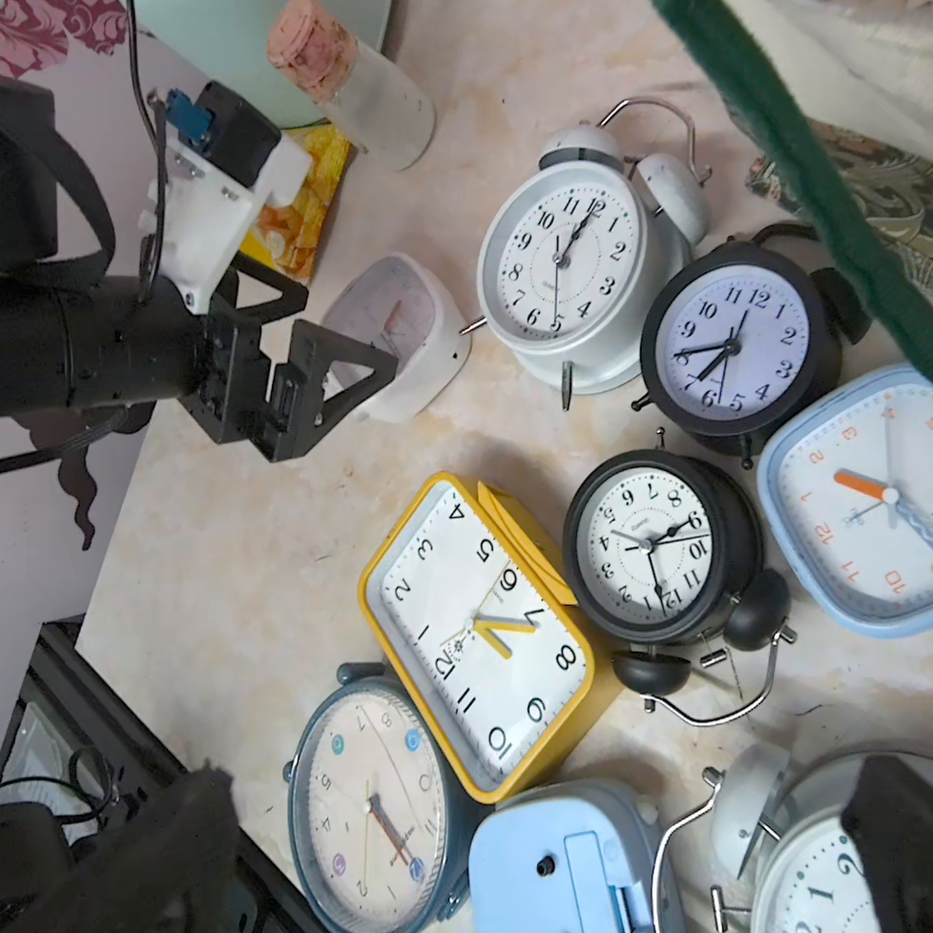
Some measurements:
| lateral correction for the light blue clock at pixel (907,507) | 14.4 cm to the right |
| lateral correction for the white round clock at pixel (590,240) | 2.1 cm to the right |
| approach-axis distance from the jaw tips to the light blue clock at pixel (907,507) | 15.7 cm |
| the white round clock at pixel (590,240) offset from the jaw tips along pointing direction | 28.9 cm |
